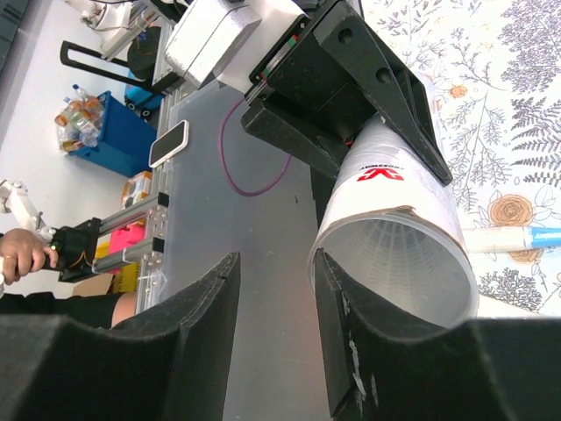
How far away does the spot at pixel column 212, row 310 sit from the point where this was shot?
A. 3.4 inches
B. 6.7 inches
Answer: A.
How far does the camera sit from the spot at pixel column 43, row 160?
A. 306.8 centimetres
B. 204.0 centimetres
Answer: B.
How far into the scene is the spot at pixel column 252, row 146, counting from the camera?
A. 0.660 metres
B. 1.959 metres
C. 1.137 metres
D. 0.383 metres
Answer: A.
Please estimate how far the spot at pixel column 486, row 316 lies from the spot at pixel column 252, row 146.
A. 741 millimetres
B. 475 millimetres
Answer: B.
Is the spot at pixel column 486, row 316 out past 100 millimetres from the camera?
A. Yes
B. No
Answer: A.
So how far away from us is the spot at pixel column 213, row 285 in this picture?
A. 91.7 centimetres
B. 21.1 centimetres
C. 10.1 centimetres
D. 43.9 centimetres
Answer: C.
